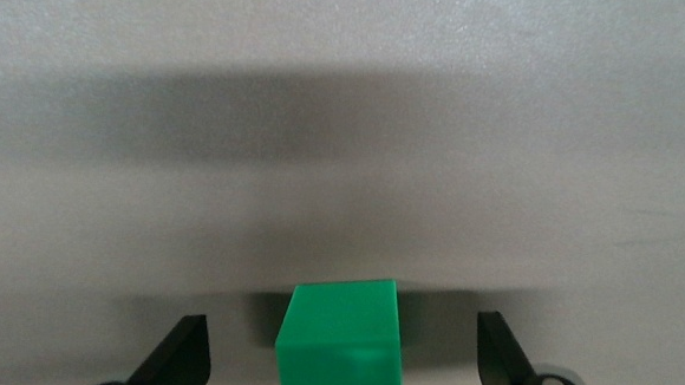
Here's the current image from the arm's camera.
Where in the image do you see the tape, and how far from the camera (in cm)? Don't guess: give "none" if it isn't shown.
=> none
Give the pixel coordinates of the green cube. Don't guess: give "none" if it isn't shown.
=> (x=343, y=372)
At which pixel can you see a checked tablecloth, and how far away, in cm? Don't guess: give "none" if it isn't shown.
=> none
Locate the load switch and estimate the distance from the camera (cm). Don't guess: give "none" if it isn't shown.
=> none
